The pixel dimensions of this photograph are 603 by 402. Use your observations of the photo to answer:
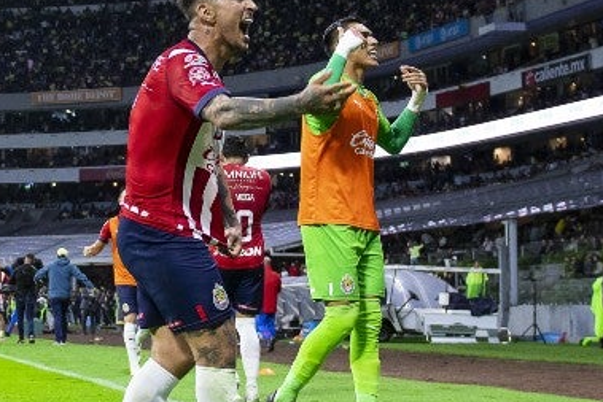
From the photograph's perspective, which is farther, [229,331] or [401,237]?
[401,237]

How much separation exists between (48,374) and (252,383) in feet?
17.3

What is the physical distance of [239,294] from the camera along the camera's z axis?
9.76 meters

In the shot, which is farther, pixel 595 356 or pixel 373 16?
pixel 373 16

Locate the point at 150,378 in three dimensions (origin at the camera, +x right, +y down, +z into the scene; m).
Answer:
(-0.65, 0.77, 5.39)

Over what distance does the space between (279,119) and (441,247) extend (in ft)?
142

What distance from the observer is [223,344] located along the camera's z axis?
513cm

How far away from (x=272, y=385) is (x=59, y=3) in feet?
202

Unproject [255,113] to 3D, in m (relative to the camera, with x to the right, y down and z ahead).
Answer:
(-0.17, -0.32, 4.47)

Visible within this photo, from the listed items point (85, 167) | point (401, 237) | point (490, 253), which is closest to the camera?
point (490, 253)

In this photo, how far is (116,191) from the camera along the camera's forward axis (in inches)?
2843

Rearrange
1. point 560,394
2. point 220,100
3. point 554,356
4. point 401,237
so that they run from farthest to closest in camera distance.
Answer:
point 401,237 → point 554,356 → point 560,394 → point 220,100

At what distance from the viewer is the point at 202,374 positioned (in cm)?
514

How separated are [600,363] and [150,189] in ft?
50.1

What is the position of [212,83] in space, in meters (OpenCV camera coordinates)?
(-0.35, -0.46, 4.83)

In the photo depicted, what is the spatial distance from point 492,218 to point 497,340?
7.16 m

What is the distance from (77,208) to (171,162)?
218ft

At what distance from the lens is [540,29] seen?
167 ft

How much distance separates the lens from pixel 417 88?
732cm

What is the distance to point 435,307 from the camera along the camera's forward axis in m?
28.2

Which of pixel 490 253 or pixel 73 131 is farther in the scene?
pixel 73 131

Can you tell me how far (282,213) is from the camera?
202 ft

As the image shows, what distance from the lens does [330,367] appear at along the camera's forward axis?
17.7 m
